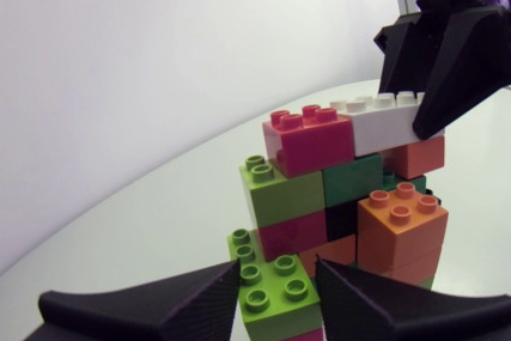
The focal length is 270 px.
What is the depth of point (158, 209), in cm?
45.5
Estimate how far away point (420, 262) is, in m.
0.105
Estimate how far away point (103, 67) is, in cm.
46.6
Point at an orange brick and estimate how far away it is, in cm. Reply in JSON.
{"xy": [413, 159], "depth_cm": 12.6}
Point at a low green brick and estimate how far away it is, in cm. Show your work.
Location: (285, 198)
Opposite edges: (247, 194), (321, 174)
Size in the image = sqrt((321 - 247)**2 + (194 - 174)**2) = 77 px
Physical size ~ 3.1 cm
Depth = focal length * physical size / size in the image = 270 * 3.1 / 77 = 10.9 cm
